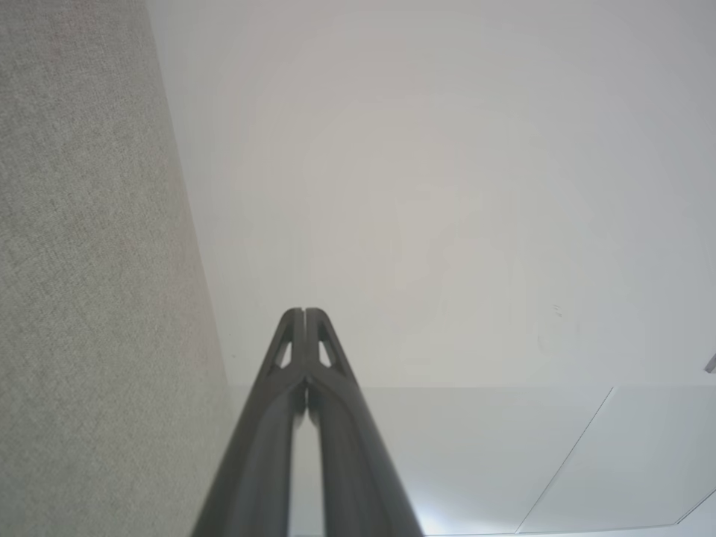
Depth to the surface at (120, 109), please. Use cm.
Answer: The camera is separated from the surface at (120, 109) by 21.3 centimetres.
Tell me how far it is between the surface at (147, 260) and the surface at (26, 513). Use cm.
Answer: The surface at (26, 513) lies at a distance from the surface at (147, 260) of about 15.4 centimetres.
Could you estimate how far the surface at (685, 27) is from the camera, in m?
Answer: Seen from the camera, the surface at (685, 27) lies at a depth of 0.460 metres.
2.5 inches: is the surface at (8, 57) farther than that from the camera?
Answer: yes
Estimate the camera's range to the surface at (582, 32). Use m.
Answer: Looking through the camera, the surface at (582, 32) is about 0.460 metres away.
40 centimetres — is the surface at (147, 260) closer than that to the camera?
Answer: yes
